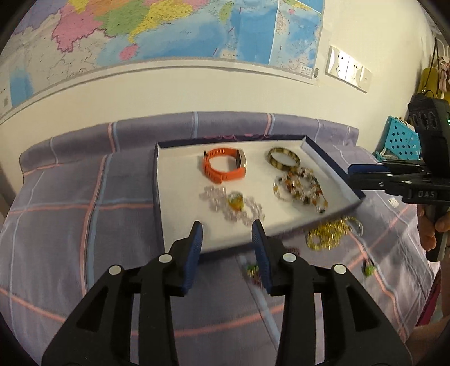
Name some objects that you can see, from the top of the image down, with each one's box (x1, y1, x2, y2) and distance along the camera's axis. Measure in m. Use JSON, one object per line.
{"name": "white wall socket", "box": [326, 46, 350, 80], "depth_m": 0.323}
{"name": "white wall socket", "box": [345, 57, 363, 87], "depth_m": 0.331}
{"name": "brown patterned bangle", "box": [268, 147, 301, 171], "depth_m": 0.278}
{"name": "orange smart wristband", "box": [202, 148, 246, 184], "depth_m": 0.230}

